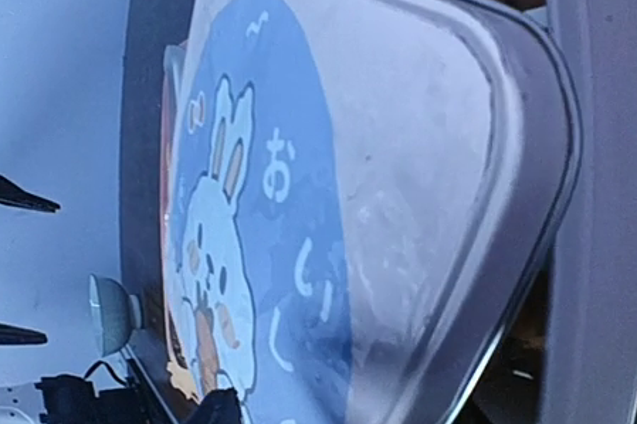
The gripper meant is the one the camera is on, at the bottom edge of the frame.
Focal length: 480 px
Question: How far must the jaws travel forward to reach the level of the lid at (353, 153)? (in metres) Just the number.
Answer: 0.018

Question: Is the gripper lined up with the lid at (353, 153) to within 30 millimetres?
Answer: no

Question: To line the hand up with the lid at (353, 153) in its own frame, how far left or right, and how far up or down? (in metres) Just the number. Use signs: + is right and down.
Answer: 0.003, -0.052

